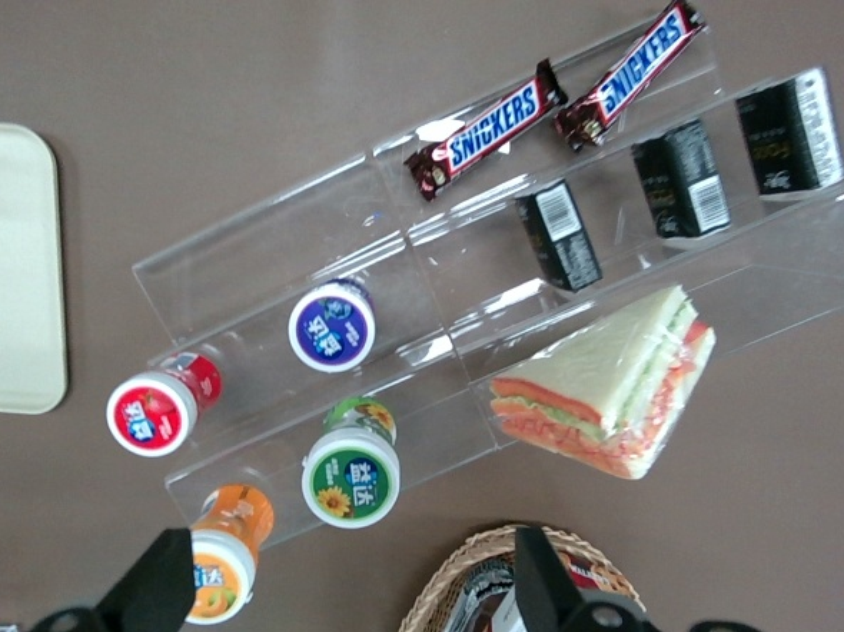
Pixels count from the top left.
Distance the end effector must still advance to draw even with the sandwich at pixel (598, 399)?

0.130 m ahead.

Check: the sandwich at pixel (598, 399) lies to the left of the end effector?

no

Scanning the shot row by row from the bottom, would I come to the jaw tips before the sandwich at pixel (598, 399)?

Yes.

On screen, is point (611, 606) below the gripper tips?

Yes.

